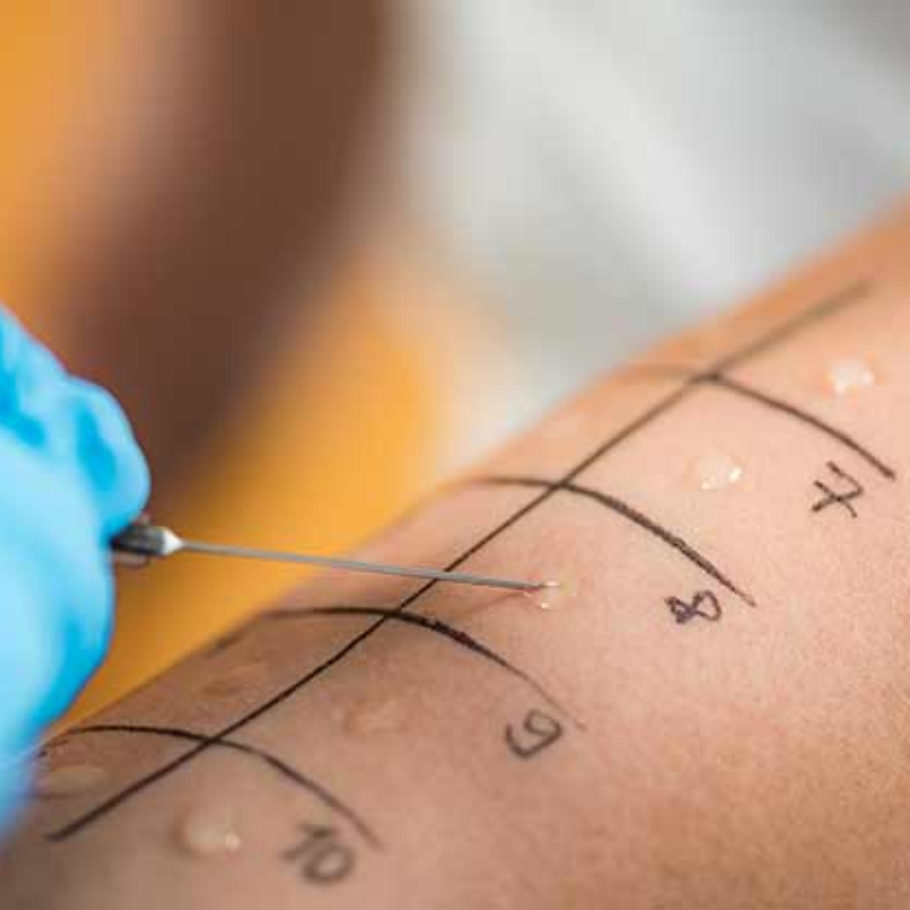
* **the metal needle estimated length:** 36 mm.
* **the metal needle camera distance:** 181 mm.
